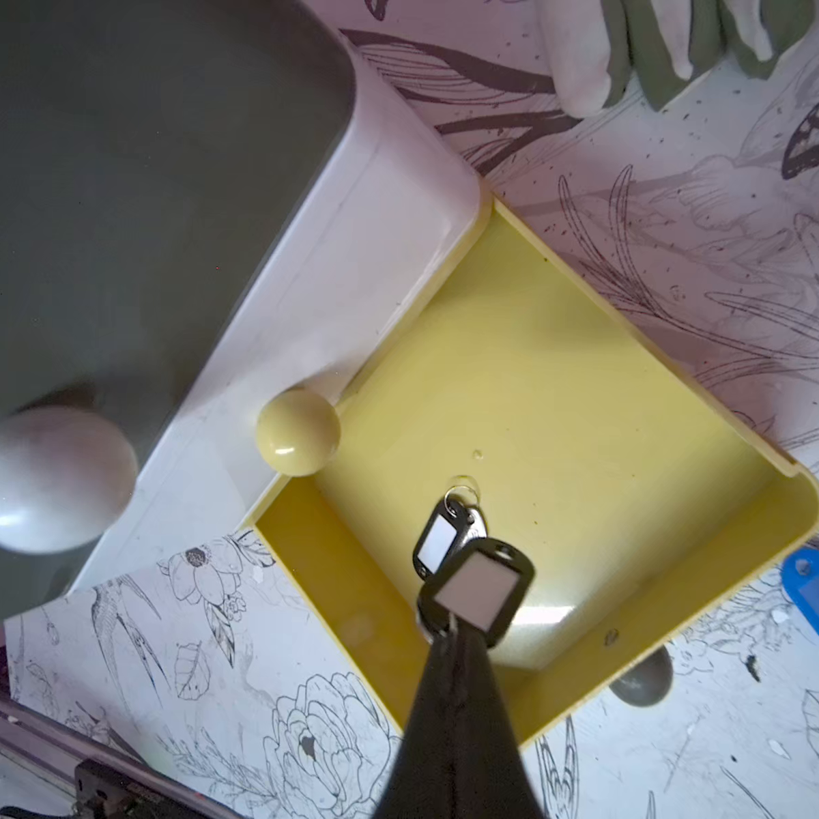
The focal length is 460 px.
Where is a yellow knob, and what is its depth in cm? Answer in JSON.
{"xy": [297, 428], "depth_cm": 15.7}
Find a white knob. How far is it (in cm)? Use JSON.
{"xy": [46, 478], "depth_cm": 9.1}
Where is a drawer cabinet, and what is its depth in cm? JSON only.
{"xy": [24, 212], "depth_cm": 6.9}
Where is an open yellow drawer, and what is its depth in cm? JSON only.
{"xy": [556, 368], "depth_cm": 22.8}
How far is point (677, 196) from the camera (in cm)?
20.4
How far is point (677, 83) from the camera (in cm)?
18.9
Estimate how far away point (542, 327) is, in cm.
22.8
